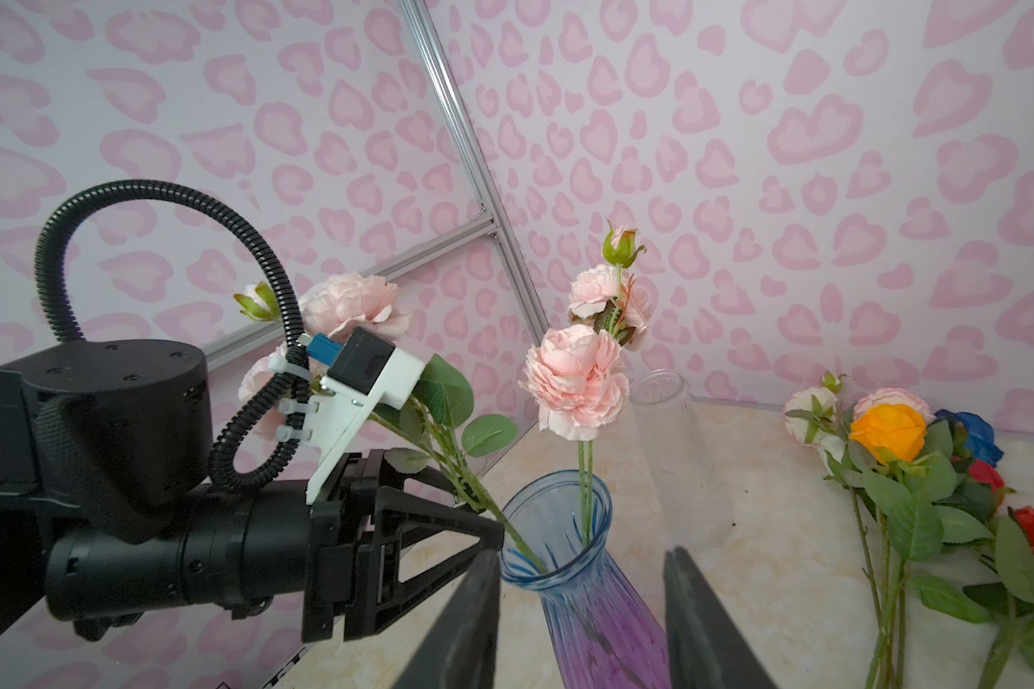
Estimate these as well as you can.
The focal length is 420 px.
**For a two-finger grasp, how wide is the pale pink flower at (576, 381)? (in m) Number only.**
0.068

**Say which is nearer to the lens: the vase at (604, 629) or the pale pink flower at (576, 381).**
pale pink flower

